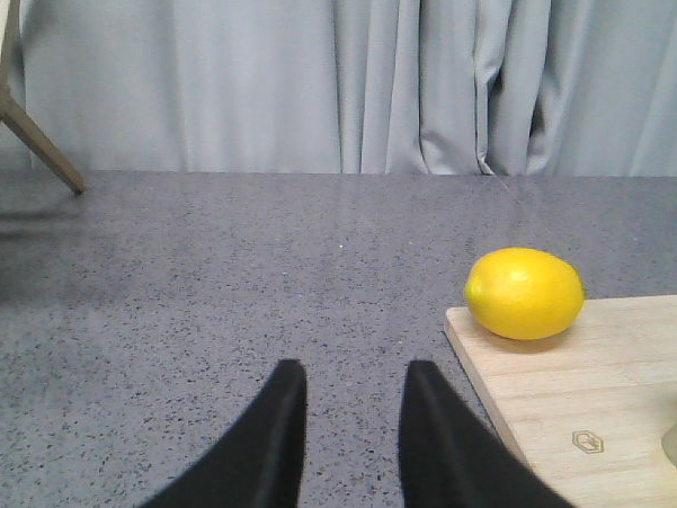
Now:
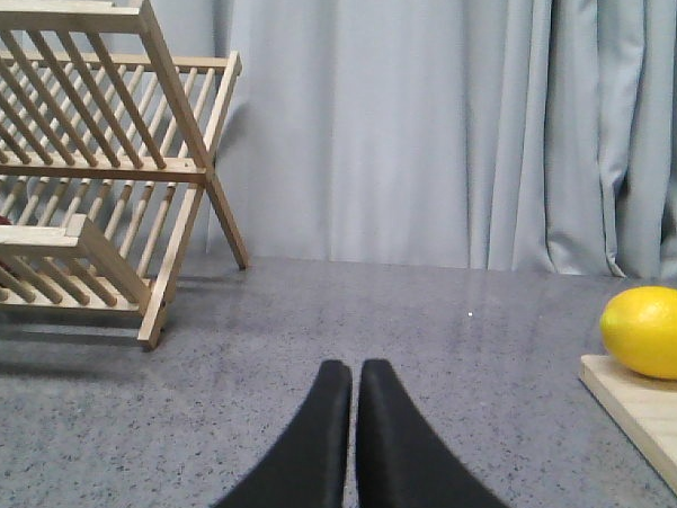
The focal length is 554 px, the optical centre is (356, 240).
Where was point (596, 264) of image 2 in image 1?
[467, 163]
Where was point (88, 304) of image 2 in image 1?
out of view
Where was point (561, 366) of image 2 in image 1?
[428, 316]
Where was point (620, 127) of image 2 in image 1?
[497, 19]
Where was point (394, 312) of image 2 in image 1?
[259, 251]
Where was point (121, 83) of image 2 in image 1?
out of view
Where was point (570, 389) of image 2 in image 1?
[435, 348]
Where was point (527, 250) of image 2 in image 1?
[401, 152]
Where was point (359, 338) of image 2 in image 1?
[219, 298]
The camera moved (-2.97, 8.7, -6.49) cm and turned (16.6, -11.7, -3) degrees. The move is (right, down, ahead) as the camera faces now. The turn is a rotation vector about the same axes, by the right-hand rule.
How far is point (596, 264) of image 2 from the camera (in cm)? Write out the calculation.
Same point in image 1: (467, 163)
Lens distortion: small
Without the rotation = (467, 163) rotated by (-16.6, 11.7, 3) degrees = (593, 335)
Parallax in y = 335 - 264 = 71 px
Pixels from centre = 335 - 240 = 95 px
Depth = (focal length × move down - pixels from centre × move ahead) / parallax = (554 × 8.7 - 95 × (-6.49)) / 71 = (4819.8 - (-616.55)) / 71 = 5436.35 / 71 = 76.6 cm
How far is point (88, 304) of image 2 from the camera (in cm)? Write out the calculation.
Same point in image 1: out of view, so can't triangulate
Estimated depth ≈ 45.8 cm
